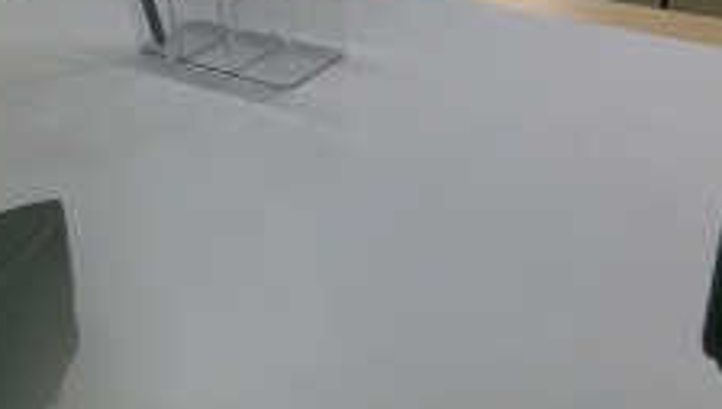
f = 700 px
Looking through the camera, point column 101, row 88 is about 39.6 cm away.
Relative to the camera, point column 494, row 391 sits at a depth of 20.8 cm.
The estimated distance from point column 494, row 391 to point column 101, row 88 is 29.3 cm.
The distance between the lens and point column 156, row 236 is 27.6 cm.
